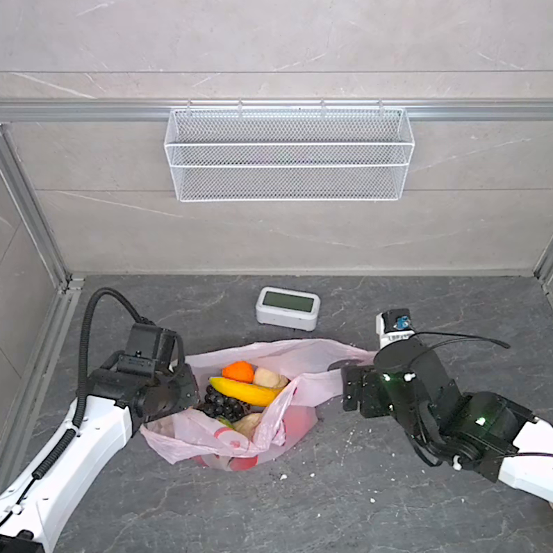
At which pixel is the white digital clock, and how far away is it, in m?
(284, 308), 1.107 m
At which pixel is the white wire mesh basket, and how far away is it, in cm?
(208, 164), 89.9 cm
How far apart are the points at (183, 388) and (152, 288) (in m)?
0.500
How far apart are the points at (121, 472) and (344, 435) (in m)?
0.415
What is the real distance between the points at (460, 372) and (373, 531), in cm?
38.7
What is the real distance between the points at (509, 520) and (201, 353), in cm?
59.6
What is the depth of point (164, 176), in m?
0.909
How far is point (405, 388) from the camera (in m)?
0.562
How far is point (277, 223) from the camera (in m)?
1.165
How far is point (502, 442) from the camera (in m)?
0.507
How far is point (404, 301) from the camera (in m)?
1.178
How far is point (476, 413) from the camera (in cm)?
53.8
